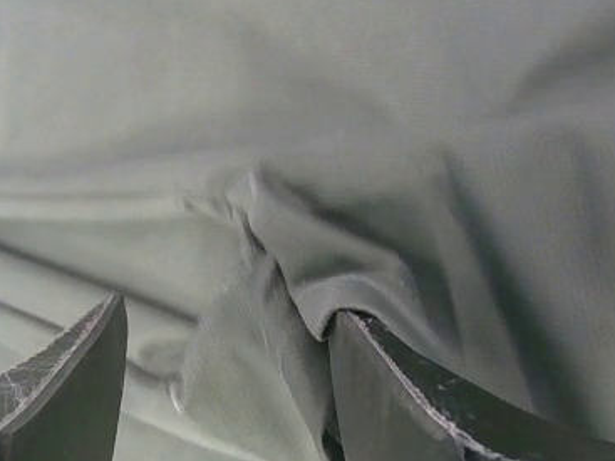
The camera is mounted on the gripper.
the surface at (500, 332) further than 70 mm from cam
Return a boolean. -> True
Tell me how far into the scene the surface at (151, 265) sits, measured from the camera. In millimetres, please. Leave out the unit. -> 205
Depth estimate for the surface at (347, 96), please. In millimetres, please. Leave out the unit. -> 175
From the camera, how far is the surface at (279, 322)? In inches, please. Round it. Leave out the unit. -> 7
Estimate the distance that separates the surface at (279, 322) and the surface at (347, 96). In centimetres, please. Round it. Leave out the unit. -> 6
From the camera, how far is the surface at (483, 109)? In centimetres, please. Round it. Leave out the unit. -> 16
